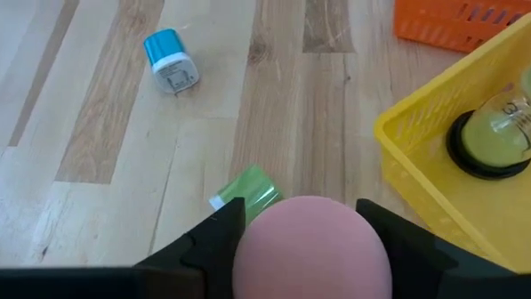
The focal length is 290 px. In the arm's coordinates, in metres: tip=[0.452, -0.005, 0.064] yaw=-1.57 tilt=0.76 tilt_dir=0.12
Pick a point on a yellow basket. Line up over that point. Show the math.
Yellow basket: pixel (452, 187)
Spot straight below the gripper: (302, 211)
Gap right in the image ≈ 0.090 m
Gap up in the image ≈ 0.030 m
Image right, in the arm's axes = (cos(yaw), sin(yaw)) = (cos(-1.57), sin(-1.57)) = (0.001, -1.000)
Image up, in the arm's axes = (-sin(yaw), cos(yaw)) = (1.000, 0.001)
Move = gap right × image right + gap up × image up = 0.090 × (0.001, -1.000) + 0.030 × (1.000, 0.001) = (0.030, -0.090) m
Goal = tip + move = (0.452, -0.005) + (0.030, -0.090) = (0.482, -0.095) m
Distance to move = √(0.030² + (-0.090)²) = 0.095 m
Lined up already (within 0.02 m)? 0.095 ≥ 0.02, so no
